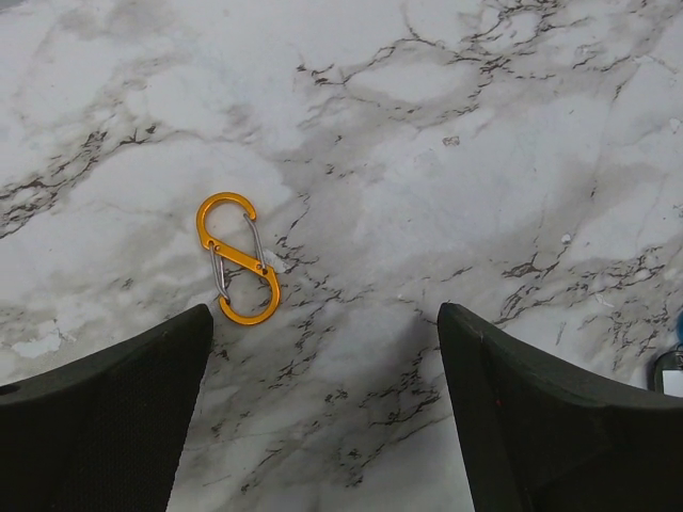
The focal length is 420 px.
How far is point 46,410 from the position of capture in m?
0.065

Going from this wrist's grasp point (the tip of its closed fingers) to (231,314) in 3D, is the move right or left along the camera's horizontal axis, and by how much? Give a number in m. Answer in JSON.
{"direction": "left", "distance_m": 0.035}

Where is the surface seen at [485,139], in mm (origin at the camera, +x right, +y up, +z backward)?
(60, 52, -178)

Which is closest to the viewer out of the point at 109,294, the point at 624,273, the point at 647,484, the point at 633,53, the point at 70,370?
the point at 647,484

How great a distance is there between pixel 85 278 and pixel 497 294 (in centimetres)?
15.7

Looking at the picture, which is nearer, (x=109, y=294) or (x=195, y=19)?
(x=109, y=294)

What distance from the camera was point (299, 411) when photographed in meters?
0.151

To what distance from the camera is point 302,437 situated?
15.0 centimetres

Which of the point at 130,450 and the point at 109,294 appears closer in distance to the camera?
the point at 130,450

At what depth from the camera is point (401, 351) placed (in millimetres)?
159

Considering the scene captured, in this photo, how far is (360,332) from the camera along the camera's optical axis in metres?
0.158

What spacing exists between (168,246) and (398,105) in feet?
0.361

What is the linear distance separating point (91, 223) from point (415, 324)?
0.129 metres

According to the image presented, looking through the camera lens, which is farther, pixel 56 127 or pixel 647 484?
pixel 56 127

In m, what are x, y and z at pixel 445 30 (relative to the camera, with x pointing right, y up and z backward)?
(0.045, 0.104, -0.186)

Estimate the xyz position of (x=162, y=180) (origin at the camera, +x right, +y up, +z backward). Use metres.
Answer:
(-0.071, 0.031, -0.162)

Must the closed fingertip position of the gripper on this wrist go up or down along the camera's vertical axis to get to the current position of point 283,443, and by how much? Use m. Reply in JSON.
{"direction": "down", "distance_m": 0.046}

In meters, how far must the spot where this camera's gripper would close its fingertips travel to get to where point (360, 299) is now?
0.018

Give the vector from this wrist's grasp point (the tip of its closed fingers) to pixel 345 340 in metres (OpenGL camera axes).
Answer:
(0.007, -0.011, -0.008)

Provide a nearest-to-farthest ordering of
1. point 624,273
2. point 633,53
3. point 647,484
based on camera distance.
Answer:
point 647,484 < point 624,273 < point 633,53

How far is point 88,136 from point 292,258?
0.308 ft

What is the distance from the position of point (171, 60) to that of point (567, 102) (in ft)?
0.564

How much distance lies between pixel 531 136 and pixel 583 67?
45 millimetres

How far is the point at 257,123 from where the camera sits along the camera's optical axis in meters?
0.170

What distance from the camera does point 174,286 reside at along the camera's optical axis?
0.508ft

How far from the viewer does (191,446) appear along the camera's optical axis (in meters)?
0.146

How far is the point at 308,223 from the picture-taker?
0.164 metres
